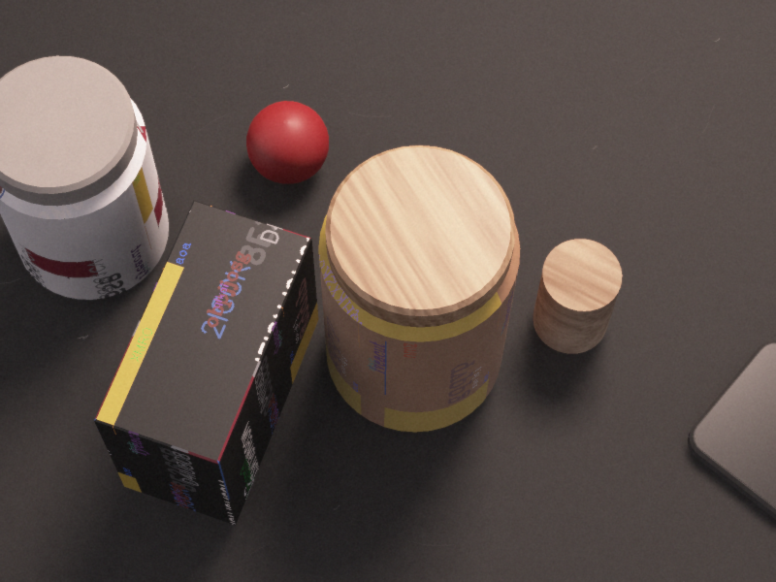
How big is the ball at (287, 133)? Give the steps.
True size: about 3.9 cm
Edge pixels: (287, 101), (287, 183)
Size in the image = 183 - 101 = 82 px
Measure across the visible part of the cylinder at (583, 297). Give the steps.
True size: about 3.4 cm
Edge pixels: (538, 287), (614, 304)
Size in the image = sqrt((614 - 538)^2 + (304 - 287)^2) = 78 px
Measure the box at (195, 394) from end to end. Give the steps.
True size: about 13.5 cm
Edge pixels: (155, 496), (265, 223)
Size in the image = sqrt((265 - 155)^2 + (496 - 223)^2) = 294 px
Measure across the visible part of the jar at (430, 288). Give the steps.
True size: about 7.8 cm
Edge pixels: (321, 288), (514, 288)
Size in the image = 514 - 321 = 193 px
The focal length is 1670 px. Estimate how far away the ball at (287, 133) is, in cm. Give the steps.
Depth = focal length * true size / size in the image = 1670 * 3.9 / 82 = 79.4 cm
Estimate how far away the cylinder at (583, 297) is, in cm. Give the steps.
Depth = focal length * true size / size in the image = 1670 * 3.4 / 78 = 72.8 cm
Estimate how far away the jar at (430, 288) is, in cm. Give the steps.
Depth = focal length * true size / size in the image = 1670 * 7.8 / 193 = 67.5 cm
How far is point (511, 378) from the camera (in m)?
0.78
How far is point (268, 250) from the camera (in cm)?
70.3
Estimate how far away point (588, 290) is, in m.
0.74
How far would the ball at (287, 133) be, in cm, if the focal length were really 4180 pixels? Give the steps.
Depth = focal length * true size / size in the image = 4180 * 3.9 / 82 = 198.8 cm
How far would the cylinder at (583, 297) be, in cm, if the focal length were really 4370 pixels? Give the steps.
Depth = focal length * true size / size in the image = 4370 * 3.4 / 78 = 190.5 cm
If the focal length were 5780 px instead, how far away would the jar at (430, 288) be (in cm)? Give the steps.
Depth = focal length * true size / size in the image = 5780 * 7.8 / 193 = 233.6 cm
